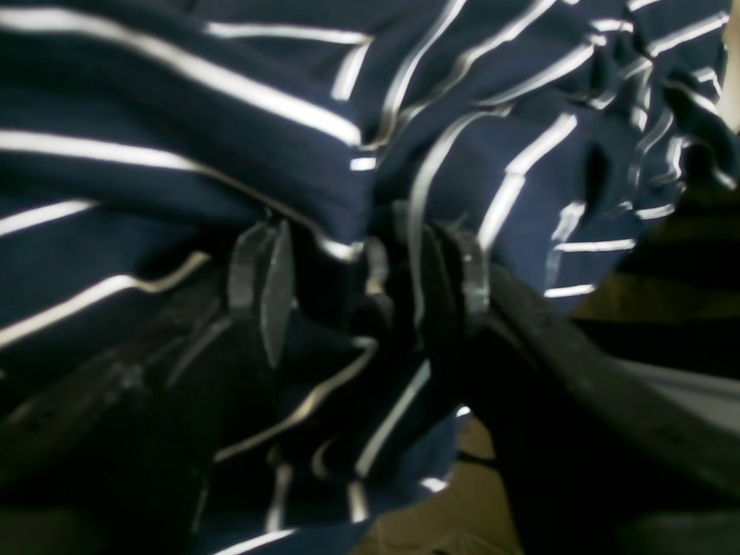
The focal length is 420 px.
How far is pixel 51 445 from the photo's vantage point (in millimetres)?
52

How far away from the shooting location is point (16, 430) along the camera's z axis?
2.14 inches

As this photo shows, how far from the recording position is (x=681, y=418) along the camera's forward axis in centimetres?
5.6

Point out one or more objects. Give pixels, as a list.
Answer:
- shirt (93,116)

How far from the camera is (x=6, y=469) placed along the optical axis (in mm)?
49

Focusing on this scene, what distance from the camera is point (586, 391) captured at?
60 mm
